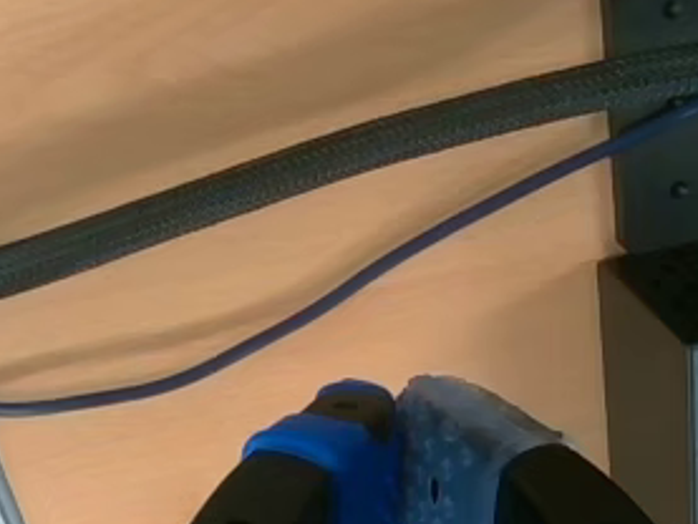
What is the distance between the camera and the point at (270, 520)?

3.7 in or so.

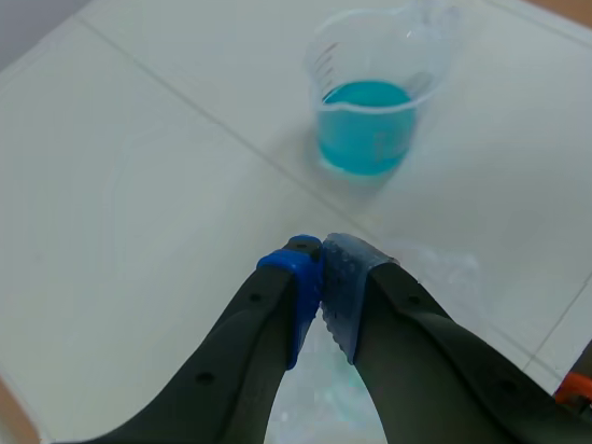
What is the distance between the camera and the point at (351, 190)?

13.2 in or so.

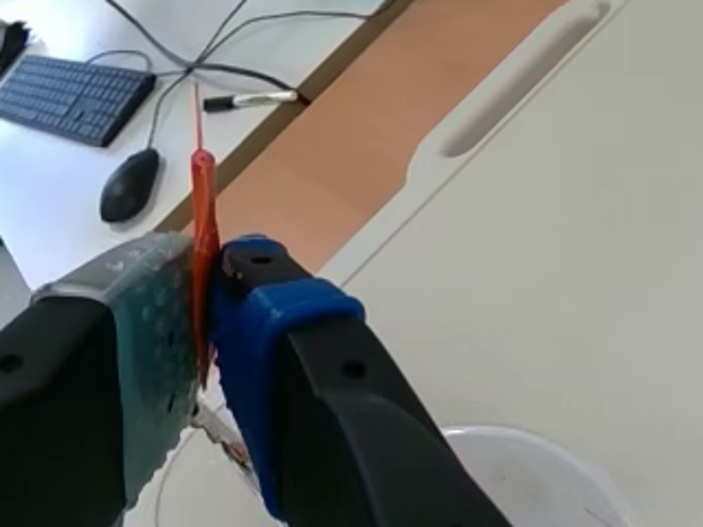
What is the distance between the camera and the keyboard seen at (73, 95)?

45.4 in or so.

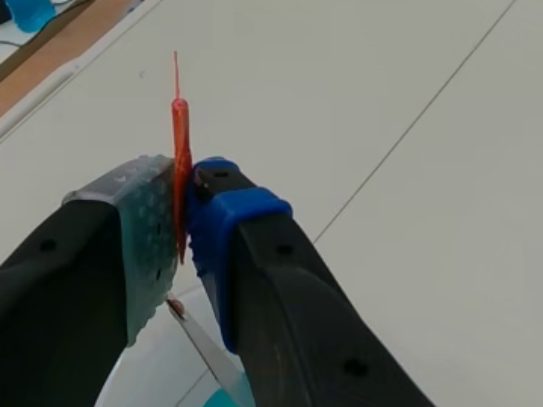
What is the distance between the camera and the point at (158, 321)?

11.8 in or so.

